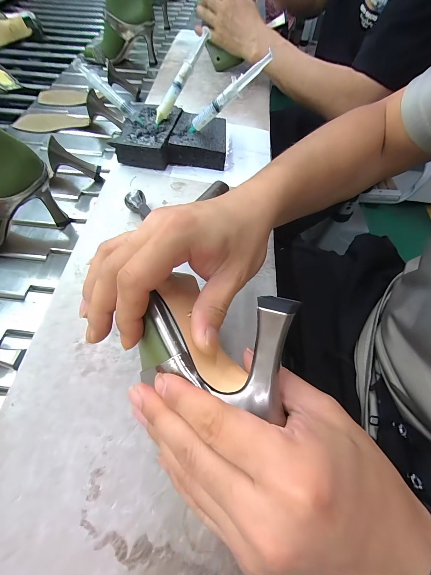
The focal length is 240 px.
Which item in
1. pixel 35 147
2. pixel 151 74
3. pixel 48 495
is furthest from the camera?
pixel 151 74

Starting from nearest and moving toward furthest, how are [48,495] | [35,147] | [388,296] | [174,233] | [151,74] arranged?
1. [174,233]
2. [48,495]
3. [388,296]
4. [35,147]
5. [151,74]

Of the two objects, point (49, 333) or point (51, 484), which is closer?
point (51, 484)

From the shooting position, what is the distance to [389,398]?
29.9 centimetres

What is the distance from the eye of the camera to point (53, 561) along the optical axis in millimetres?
169

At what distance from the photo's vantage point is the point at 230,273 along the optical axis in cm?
17.2

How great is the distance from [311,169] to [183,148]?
0.719 feet

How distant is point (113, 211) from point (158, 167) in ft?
0.336

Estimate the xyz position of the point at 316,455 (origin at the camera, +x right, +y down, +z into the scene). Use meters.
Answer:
(0.046, 0.076, 0.111)

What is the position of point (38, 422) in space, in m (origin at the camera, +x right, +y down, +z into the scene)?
(-0.153, 0.117, 0.211)

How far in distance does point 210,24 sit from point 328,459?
737 millimetres

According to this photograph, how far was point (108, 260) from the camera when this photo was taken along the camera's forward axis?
16.3 centimetres

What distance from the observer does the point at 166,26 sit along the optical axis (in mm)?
849

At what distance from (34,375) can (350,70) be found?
681mm

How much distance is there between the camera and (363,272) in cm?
41.8

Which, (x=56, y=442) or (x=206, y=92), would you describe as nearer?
(x=56, y=442)

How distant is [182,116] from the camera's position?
40.2cm

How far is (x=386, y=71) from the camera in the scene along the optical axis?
475 millimetres

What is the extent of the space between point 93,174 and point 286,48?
448mm

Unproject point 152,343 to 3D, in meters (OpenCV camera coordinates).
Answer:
(-0.043, 0.039, 0.170)

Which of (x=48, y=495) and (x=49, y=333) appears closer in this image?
(x=48, y=495)

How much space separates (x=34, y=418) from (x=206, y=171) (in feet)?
1.226

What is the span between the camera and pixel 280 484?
0.101m
